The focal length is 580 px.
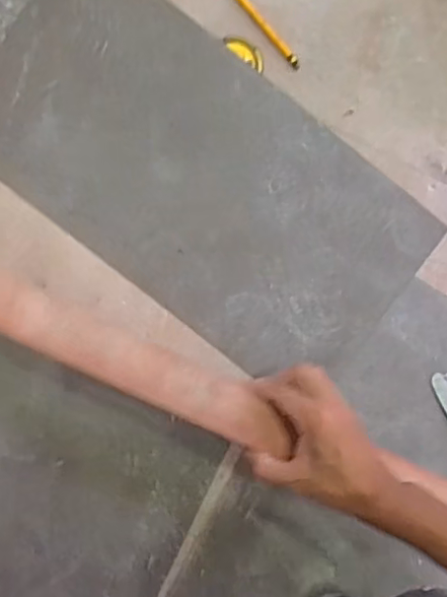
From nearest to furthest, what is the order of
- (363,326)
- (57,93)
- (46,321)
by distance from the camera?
(46,321) → (57,93) → (363,326)

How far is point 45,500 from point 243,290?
0.295m

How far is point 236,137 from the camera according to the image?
61.4cm

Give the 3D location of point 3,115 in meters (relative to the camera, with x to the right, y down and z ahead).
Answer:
(-0.229, -0.191, 0.580)

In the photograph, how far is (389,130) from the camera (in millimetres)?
690

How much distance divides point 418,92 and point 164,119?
1.026ft

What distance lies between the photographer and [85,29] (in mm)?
583

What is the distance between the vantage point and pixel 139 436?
59.9cm

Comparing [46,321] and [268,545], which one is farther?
[268,545]

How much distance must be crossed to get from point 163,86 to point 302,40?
18.1 centimetres

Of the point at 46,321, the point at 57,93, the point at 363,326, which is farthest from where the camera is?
the point at 363,326

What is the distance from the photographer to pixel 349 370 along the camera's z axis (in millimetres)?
645

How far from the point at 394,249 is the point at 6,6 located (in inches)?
19.03

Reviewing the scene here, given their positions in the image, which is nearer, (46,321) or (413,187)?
(46,321)

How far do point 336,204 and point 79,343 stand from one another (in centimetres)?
30.7

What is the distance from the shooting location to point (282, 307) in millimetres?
632

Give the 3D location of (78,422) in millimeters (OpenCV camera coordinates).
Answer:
(-149, 126, 584)

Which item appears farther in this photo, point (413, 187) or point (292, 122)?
point (413, 187)

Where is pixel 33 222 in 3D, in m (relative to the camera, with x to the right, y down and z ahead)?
(-0.199, -0.080, 0.591)

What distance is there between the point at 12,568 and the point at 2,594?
0.025m

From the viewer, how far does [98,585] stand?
1.895 ft

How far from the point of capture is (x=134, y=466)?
596 millimetres

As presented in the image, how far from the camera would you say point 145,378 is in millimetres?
543
